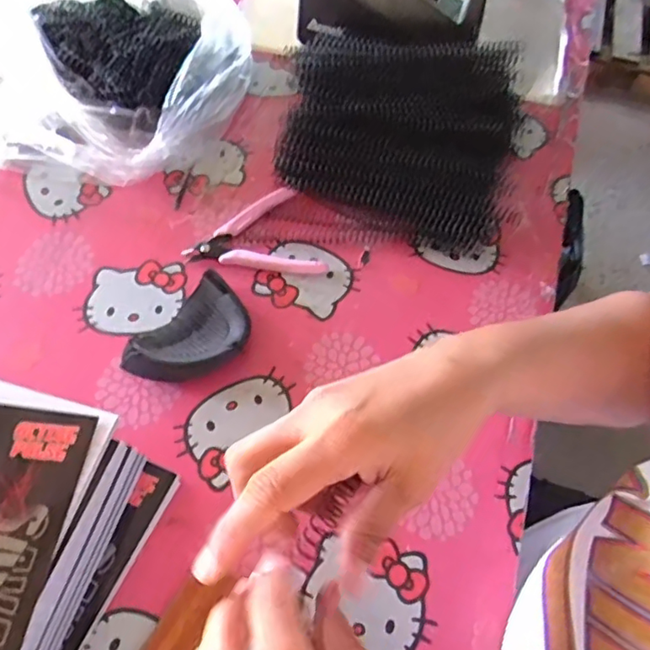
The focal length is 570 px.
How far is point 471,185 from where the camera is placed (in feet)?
1.727

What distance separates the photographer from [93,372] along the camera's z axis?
1.457 ft

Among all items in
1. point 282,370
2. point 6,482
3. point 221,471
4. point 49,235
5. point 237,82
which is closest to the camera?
point 6,482

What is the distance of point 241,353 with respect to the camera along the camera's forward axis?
457 mm

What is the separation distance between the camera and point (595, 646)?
254 millimetres

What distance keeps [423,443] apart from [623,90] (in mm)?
2238

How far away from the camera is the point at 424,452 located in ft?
0.777

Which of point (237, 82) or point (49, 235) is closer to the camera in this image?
point (49, 235)

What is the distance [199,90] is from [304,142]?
119mm

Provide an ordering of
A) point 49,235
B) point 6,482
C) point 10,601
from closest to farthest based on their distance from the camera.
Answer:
point 10,601 < point 6,482 < point 49,235

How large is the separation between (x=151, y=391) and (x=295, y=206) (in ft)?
0.723

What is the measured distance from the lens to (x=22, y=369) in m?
0.439

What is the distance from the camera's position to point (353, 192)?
530mm

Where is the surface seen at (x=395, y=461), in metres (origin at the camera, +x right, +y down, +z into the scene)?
(0.029, 0.056, 0.234)

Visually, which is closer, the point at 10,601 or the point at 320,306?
the point at 10,601

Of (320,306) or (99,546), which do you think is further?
(320,306)

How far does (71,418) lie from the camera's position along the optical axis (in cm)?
36.0

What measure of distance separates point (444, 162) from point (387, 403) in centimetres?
36.0

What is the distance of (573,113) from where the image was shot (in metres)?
0.635

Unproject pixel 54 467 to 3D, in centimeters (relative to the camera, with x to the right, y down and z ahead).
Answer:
(-16.4, 8.6, 34.5)

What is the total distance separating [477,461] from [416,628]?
123 mm

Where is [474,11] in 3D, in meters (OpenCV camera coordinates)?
(0.156, -0.328, 0.596)

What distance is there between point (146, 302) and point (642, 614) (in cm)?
39.5
